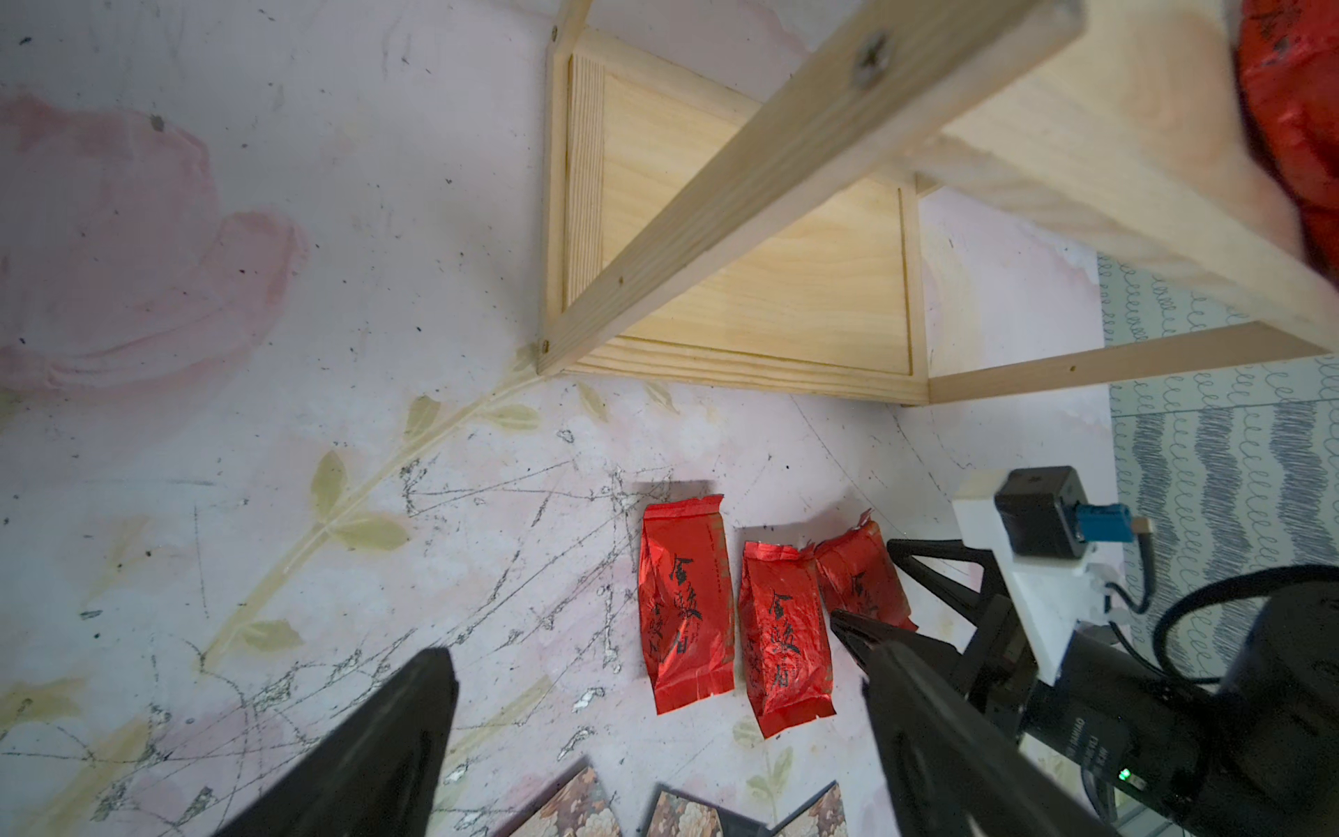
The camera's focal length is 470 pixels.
**Question:** what move in the camera's directions, left/right, up/down and forward/back, gets the red foil sachet at (858, 573) to where the red tea bag at (685, 565) is?
**Answer:** Left by 4.6 inches, up by 0.9 inches and back by 2.1 inches.

**Question:** So the gripper opens to 4 inches. Is the red tea bag at (685, 565) too wide for it?
**Answer:** No.

